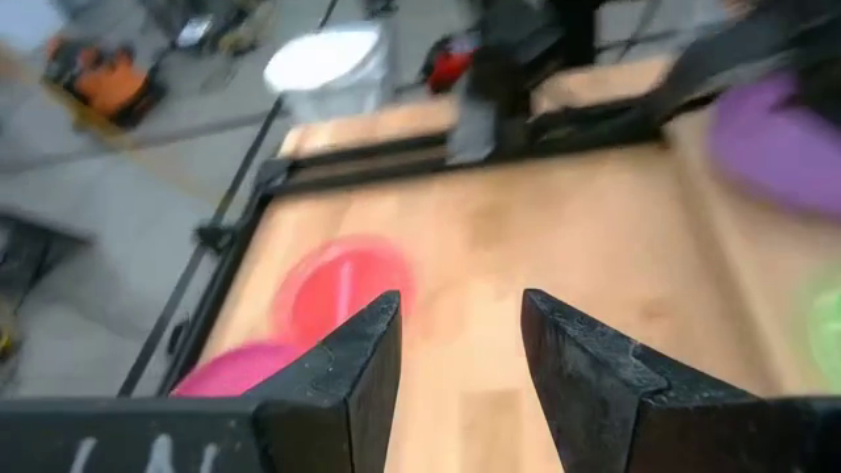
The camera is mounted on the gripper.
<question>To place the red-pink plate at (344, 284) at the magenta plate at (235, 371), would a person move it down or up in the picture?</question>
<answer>down</answer>
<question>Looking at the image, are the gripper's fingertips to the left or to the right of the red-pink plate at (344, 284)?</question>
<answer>right</answer>
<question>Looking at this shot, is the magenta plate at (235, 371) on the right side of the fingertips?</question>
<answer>No.</answer>
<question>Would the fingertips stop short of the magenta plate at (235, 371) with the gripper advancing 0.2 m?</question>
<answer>Yes.</answer>
